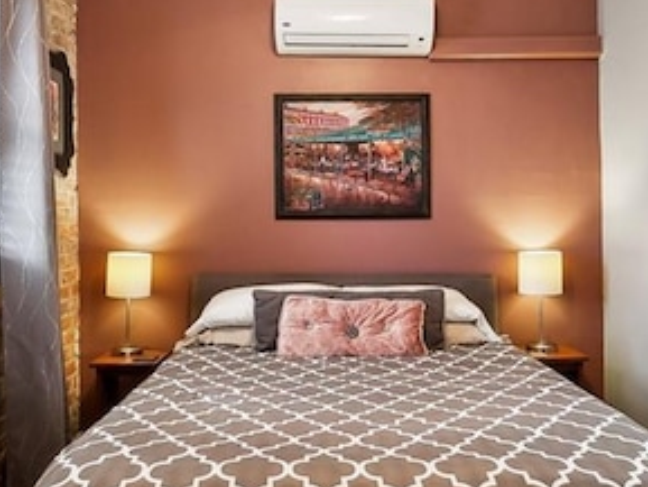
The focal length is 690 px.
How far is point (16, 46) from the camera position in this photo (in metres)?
2.57

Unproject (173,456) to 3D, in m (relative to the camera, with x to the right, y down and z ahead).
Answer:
(-0.37, 0.52, 1.70)

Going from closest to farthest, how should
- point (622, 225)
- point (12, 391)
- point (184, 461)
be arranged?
point (184, 461)
point (12, 391)
point (622, 225)

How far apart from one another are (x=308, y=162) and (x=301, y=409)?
1709 millimetres

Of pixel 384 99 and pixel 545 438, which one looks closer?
pixel 545 438

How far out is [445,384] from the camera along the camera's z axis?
237 centimetres

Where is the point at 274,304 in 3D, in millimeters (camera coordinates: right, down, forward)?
(-222, 267, 3107)

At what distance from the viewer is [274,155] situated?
3547 millimetres

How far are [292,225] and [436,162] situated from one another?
2.67 ft

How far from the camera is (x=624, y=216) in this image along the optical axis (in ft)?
10.8

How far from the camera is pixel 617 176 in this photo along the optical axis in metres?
3.37

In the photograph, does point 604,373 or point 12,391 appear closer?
point 12,391

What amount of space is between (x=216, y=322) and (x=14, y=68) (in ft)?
4.44

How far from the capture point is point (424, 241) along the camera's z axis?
3.57 m

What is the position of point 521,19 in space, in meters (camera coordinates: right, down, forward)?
(1.02, -1.17, 3.53)

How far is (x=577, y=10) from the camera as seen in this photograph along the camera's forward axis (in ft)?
11.6

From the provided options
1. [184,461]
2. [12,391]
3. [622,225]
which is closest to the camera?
[184,461]

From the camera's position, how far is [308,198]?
11.7 feet

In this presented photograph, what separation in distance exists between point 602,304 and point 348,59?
1825 mm

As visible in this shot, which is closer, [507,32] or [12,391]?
[12,391]

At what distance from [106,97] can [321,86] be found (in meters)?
1.11

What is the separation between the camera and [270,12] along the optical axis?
3.51 m

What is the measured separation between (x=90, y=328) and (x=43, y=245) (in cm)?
104
